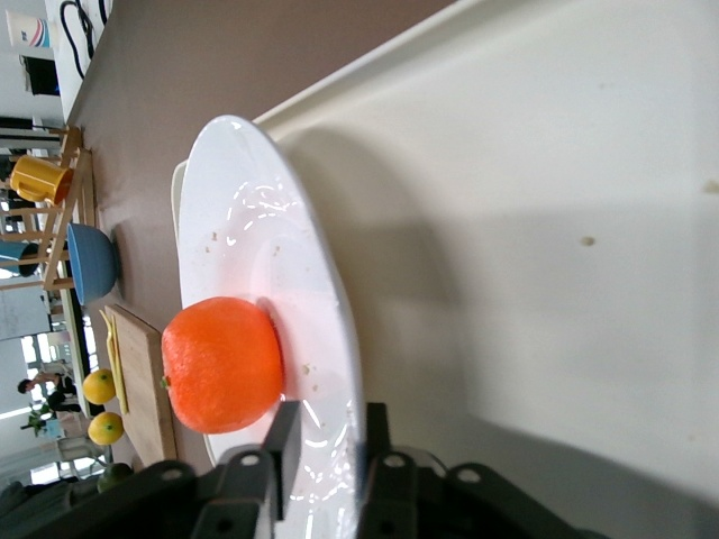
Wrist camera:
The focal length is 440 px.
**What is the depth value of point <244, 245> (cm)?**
23.7 cm

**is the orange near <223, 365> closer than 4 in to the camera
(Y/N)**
N

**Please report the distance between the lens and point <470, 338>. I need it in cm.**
14.9 cm

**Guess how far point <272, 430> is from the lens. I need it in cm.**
13.7 cm

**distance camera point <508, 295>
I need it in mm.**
135 mm

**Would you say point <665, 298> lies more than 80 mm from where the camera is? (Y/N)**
Y

